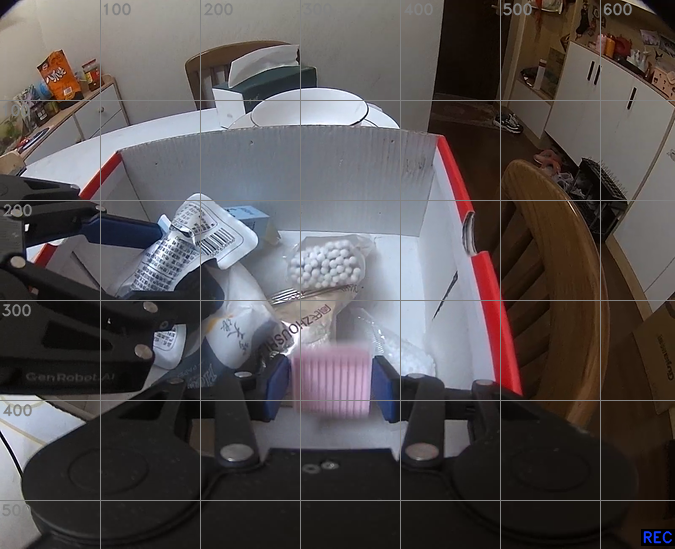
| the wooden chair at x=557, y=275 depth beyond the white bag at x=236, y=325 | 134 millimetres. |
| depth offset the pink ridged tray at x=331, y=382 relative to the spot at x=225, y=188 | -107 millimetres. |
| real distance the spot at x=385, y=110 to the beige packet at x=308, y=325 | 1185 millimetres. |
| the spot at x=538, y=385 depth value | 254 millimetres. |
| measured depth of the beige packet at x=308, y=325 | 176 millimetres. |
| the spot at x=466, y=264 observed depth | 146 millimetres. |
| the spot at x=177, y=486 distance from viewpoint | 42 millimetres. |
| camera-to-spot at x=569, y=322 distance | 236 millimetres. |
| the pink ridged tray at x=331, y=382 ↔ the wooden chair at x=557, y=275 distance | 291 millimetres. |
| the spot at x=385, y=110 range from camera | 1088 millimetres. |
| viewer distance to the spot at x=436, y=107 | 2142 millimetres. |
